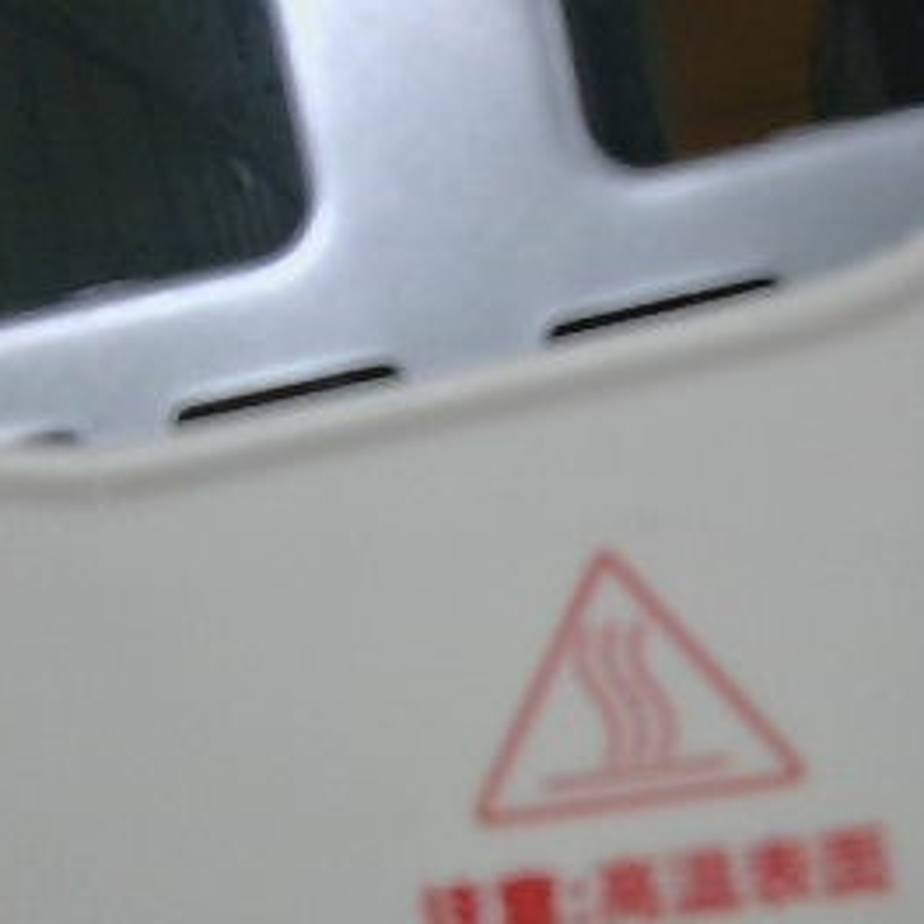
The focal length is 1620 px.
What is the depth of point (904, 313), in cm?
8.7
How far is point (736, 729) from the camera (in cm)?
8.8
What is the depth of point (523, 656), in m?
0.088
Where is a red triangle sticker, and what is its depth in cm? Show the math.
Location: (635, 715)
Edges: (609, 553), (642, 806)
Size in pixels = √((642 − 609)² + (806 − 553)²) = 255 px
Physical size ≈ 1.4 cm
Depth = focal length × physical size / size in pixels = 1620 × 1.4 / 255 = 8.9 cm
